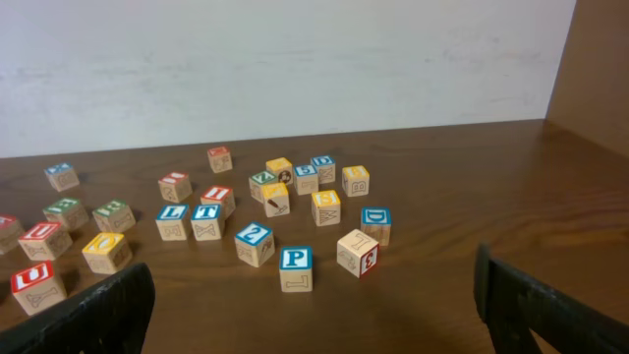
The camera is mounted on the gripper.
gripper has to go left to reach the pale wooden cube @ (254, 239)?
Yes
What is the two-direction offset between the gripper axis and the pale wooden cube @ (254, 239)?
Left: 6.0 cm, down: 12.3 cm
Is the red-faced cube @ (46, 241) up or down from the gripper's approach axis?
Down
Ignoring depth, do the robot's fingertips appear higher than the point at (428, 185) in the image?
No
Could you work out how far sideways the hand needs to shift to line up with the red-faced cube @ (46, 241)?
Left: 28.5 cm
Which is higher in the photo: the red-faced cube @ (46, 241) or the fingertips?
The red-faced cube @ (46, 241)
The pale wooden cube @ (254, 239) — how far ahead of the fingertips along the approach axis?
19.7 cm
